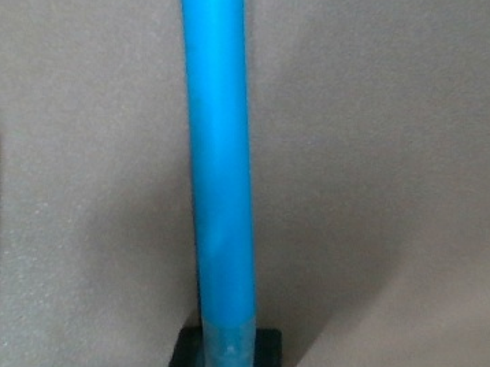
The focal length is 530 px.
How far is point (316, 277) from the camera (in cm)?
15.2
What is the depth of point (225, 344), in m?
0.14
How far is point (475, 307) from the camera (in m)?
0.16
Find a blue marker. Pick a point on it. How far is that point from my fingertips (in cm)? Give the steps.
Where the fingertips would meet: pixel (229, 358), depth ≈ 16.4 cm
Blue marker: pixel (218, 178), depth ≈ 13.2 cm
Forward = object depth − fingertip depth = 13.2 − 16.4 = -3.2 cm
Right of the fingertips ≈ -0.1 cm
Down from the fingertips ≈ -5.6 cm
Distance = √(forward² + right² + down²) = √((-3.2)² + (-0.1)² + (-5.6)²) = 6.5 cm
